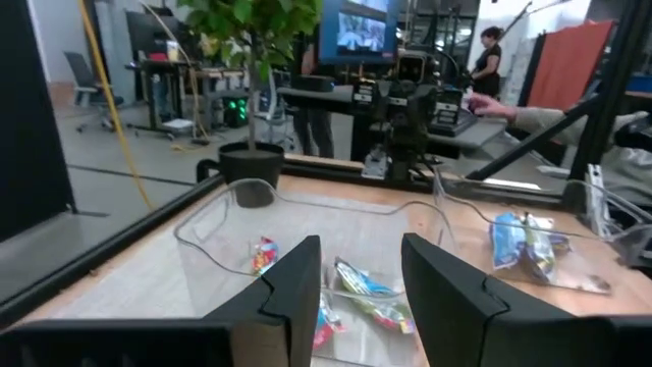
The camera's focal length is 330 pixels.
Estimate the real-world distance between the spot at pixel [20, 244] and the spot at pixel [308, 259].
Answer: 2492 mm.
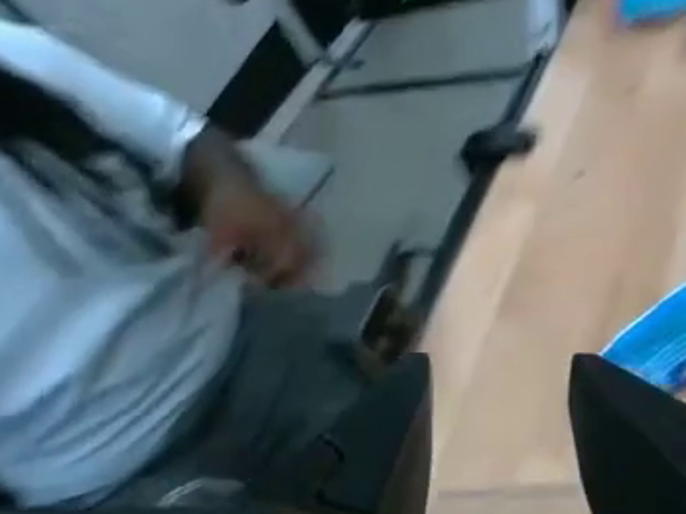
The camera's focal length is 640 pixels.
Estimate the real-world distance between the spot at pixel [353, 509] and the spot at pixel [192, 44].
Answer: 2390 mm.
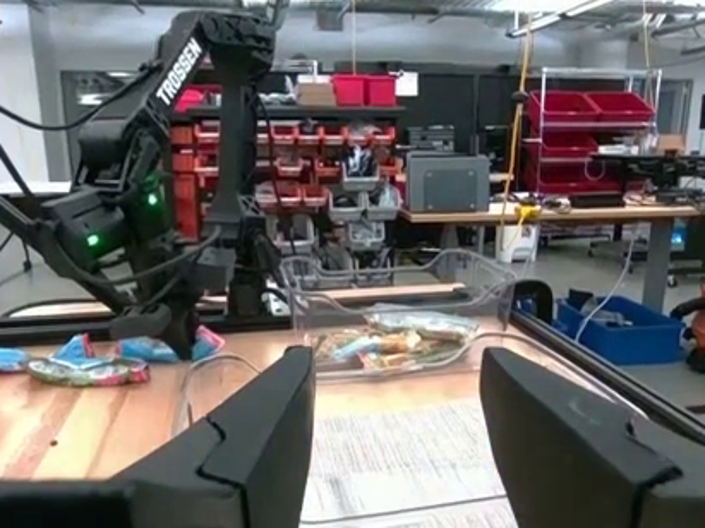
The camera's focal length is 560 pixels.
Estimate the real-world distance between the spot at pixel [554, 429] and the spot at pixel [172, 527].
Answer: 55 mm.
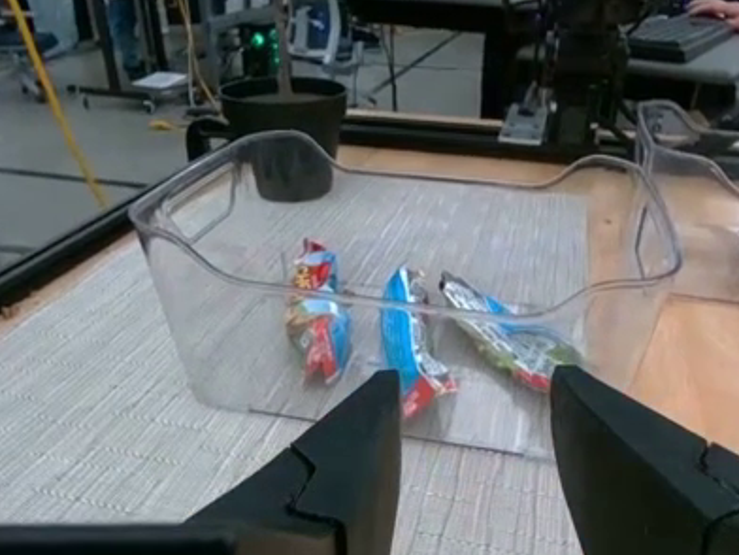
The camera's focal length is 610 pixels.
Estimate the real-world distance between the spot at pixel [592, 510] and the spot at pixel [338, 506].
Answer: 43 mm.
